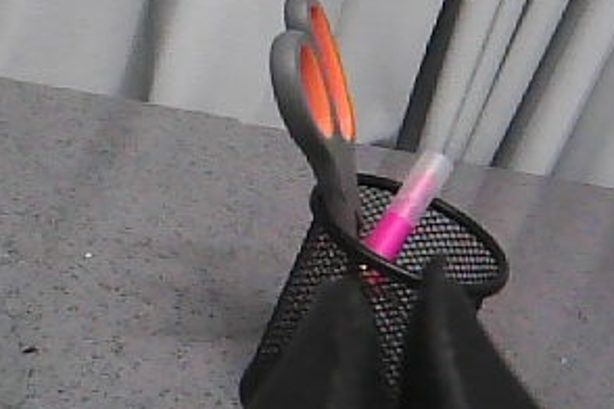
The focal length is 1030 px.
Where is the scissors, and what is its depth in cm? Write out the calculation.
Pixel: (316, 107)
Opposite edges: (288, 0), (346, 231)
Apparent size = √((346 − 288)² + (231 − 0)²) = 238 px
Physical size ≈ 10.0 cm
Depth = focal length × physical size / apparent size = 1030 × 10.0 / 238 = 43.3 cm
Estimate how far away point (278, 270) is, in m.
0.561
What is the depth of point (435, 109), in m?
0.842
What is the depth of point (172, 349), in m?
0.455
